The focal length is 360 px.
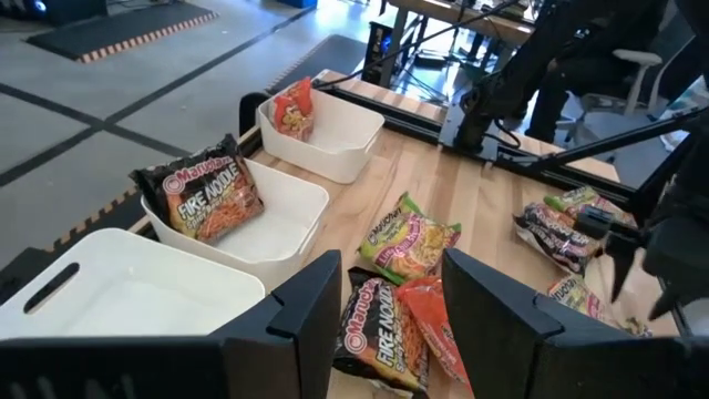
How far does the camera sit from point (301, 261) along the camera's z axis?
1.509ft

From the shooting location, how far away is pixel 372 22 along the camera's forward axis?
287.0 centimetres

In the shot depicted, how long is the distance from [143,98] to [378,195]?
7.310 feet

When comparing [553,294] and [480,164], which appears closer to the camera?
[553,294]

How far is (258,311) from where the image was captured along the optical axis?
0.066 meters

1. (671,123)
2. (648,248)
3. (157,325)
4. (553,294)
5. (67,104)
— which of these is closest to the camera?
(648,248)

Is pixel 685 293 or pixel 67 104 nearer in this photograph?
pixel 685 293

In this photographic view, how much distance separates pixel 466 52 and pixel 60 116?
2984mm

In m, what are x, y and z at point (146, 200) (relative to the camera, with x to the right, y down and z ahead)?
(-0.247, -0.004, 0.417)

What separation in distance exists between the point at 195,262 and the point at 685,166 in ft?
1.602

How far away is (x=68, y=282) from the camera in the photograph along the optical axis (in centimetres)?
35.3

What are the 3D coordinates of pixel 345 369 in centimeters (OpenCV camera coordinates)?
(-1.3, 16.7, 36.0)

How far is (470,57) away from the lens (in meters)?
2.985

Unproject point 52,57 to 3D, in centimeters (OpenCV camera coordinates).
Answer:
(-208.4, -100.1, 242.2)

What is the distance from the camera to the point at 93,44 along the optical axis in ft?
8.726

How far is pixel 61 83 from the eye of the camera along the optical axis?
2.200 meters

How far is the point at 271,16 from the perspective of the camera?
389.5 centimetres

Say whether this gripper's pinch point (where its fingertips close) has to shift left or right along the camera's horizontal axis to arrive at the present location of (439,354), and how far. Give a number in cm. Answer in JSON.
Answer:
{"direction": "right", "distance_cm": 7.9}

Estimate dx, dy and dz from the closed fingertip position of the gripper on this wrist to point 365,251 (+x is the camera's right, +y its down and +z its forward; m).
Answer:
(0.000, 0.045, 0.378)

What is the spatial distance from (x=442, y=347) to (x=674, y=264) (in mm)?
227

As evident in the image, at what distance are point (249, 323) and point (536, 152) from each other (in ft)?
2.957

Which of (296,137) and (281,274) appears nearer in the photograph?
(281,274)

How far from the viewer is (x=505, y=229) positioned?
621mm

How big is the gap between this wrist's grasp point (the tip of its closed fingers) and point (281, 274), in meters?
0.325

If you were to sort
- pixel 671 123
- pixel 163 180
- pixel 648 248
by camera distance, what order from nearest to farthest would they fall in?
pixel 648 248
pixel 163 180
pixel 671 123

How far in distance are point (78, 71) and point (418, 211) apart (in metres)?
2.767

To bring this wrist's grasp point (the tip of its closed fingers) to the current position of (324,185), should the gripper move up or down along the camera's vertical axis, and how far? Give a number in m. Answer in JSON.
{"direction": "up", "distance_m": 0.050}
